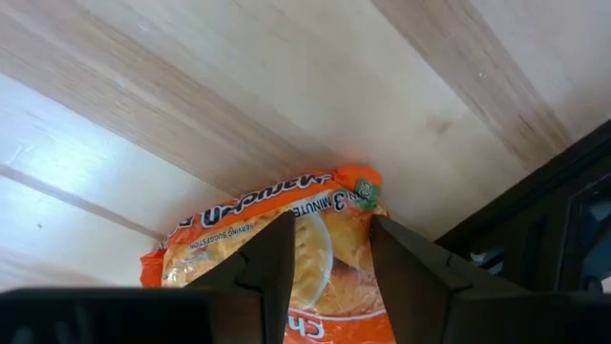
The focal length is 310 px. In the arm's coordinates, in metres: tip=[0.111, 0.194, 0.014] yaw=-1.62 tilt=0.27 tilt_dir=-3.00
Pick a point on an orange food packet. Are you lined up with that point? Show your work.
Orange food packet: at (336, 309)
Going straight down, the gripper lands at: (336, 227)
Offset right in the image: about -0.001 m
Offset up in the image: about -0.027 m
Image right, in the arm's axes = (cos(yaw), sin(yaw)) = (cos(-1.62), sin(-1.62)) = (-0.049, -0.999)
Image up, in the arm's axes = (-sin(yaw), cos(yaw)) = (0.999, -0.049)
Move = offset right * image right + offset up * image up = -0.001 * (-0.049, -0.999) + (-0.027) * (0.999, -0.049) = (-0.027, 0.002) m
Target = tip + move = (0.111, 0.194) + (-0.027, 0.002) = (0.084, 0.196) m
Distance to move = sqrt((-0.027)^2 + 0.002^2) = 0.027 m
Lined up (within 0.02 m)? 0.027 >= 0.02, so no
